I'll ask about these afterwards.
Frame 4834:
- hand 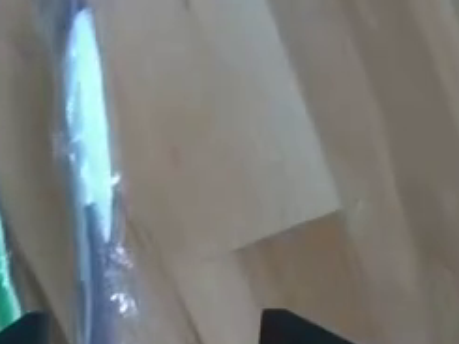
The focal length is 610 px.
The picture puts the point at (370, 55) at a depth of 6.9 in.
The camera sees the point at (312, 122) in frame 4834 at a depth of 6.8 in.
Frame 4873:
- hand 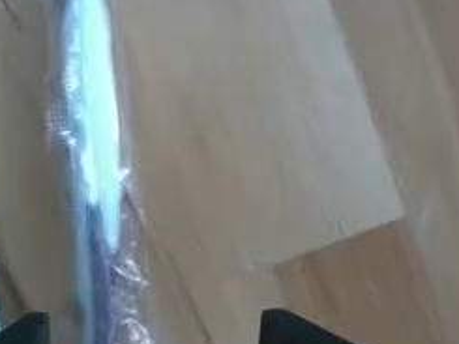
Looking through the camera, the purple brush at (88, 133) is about 5.0 in away.
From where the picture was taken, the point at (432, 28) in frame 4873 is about 5.7 in away.
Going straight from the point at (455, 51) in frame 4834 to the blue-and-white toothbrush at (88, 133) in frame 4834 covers 3.9 in.
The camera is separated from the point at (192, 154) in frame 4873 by 5.4 in.
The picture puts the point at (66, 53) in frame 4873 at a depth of 5.0 in.
